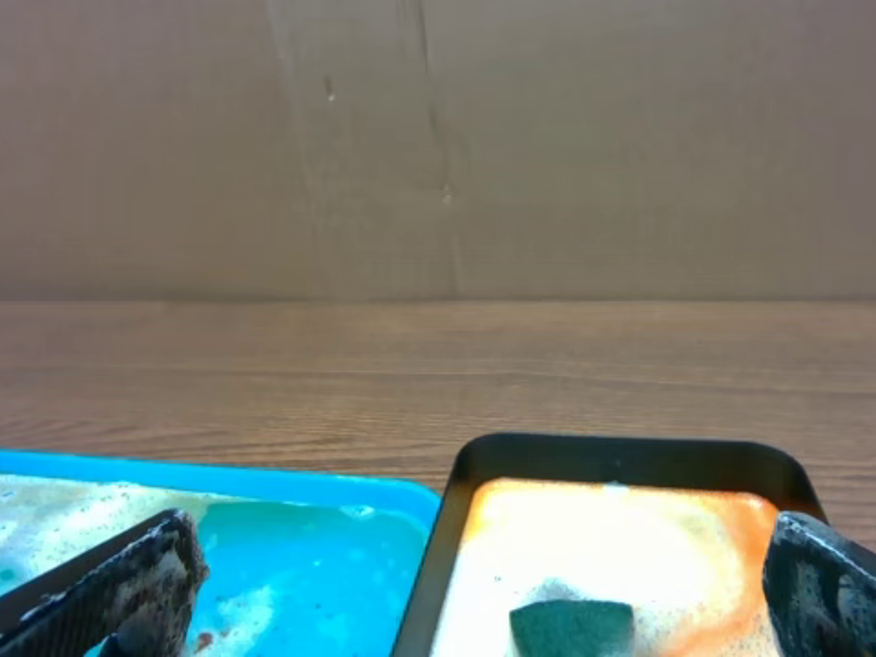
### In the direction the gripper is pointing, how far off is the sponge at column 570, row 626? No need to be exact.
Approximately 10 centimeters

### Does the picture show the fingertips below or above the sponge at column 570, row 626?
Above

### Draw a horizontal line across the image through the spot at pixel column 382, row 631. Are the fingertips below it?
No

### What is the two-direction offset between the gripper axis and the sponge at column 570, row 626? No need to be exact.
Right by 4 centimeters, down by 15 centimeters

